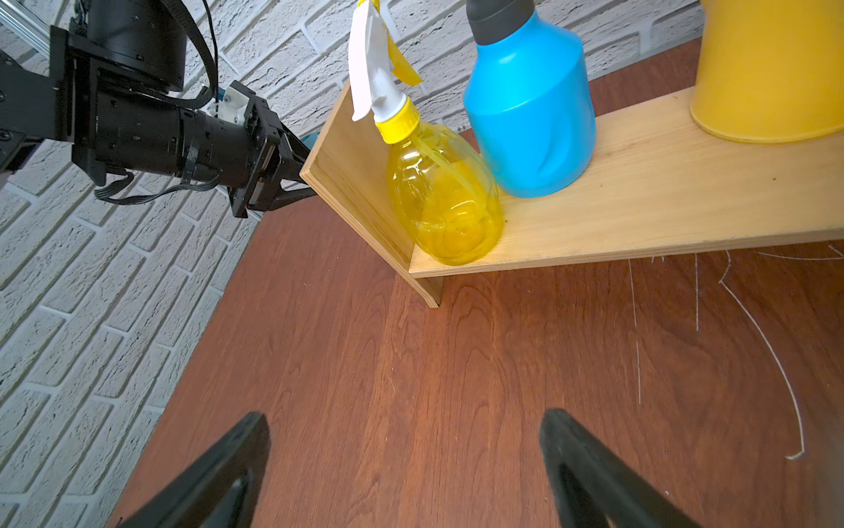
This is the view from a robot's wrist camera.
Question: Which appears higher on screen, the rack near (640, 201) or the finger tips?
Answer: The rack near (640, 201).

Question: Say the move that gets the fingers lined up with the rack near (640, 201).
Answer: Right by 18.2 cm and up by 2.2 cm.

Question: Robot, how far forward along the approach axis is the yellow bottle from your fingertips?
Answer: 17.5 cm.

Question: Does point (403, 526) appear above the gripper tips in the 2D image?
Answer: No.

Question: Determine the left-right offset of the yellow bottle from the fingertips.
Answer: Right by 2.9 cm.

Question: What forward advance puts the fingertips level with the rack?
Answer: 16.6 cm.

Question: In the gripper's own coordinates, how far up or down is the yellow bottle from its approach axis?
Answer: Up by 2.3 cm.

